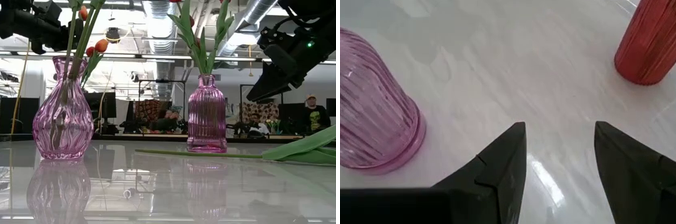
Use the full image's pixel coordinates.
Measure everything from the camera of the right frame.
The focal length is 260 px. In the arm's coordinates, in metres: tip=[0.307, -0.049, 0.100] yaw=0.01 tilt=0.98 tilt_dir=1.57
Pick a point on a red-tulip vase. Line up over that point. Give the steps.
Red-tulip vase: pixel (669, 19)
Going straight down, the gripper lands at: (547, 195)
Offset right in the image ≈ 0.088 m
Offset up in the image ≈ 0.104 m
Image right, in the arm's axes = (cos(yaw), sin(yaw)) = (cos(0.01), sin(0.01)) = (1.000, 0.010)
Image up, in the arm's axes = (-sin(yaw), cos(yaw)) = (-0.010, 1.000)
Move = offset right × image right + offset up × image up = 0.088 × (1.000, 0.010) + 0.104 × (-0.010, 1.000) = (0.087, 0.105) m
Goal = tip + move = (0.307, -0.049) + (0.087, 0.105) = (0.394, 0.056) m
Length of the move = √(0.087² + 0.105²) = 0.136 m
Lined up before moving (within 0.02 m)? 0.136 ≥ 0.02, so no
